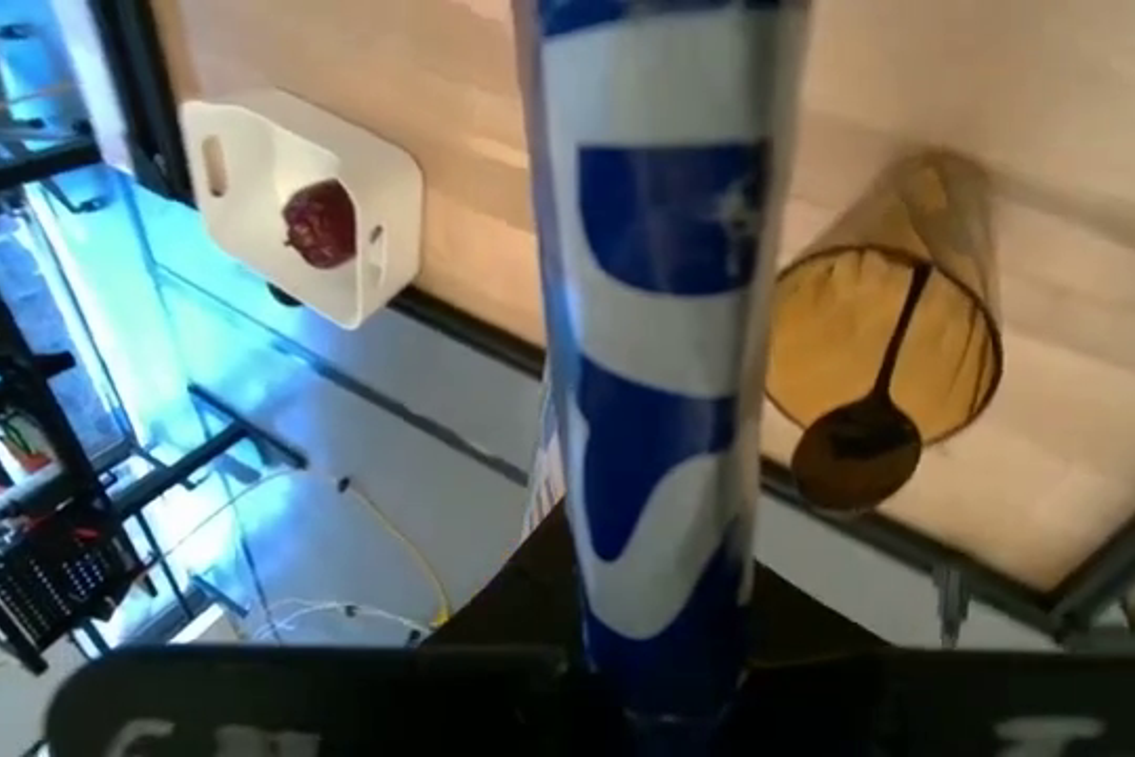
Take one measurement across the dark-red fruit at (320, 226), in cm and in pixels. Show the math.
Actual size: about 6.5 cm
Opposite edges: (315, 184), (326, 267)
Size in pixels = sqrt((326 - 315)^2 + (267 - 184)^2) = 84 px
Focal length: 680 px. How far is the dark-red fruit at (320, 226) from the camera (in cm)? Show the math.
Depth = focal length * actual size / size in pixels = 680 * 6.5 / 84 = 52.6 cm
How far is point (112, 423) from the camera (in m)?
3.65
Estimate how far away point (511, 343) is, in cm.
58.3
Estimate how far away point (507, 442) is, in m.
2.11
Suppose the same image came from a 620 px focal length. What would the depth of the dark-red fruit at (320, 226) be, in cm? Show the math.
Depth = focal length * actual size / size in pixels = 620 * 6.5 / 84 = 48.0 cm
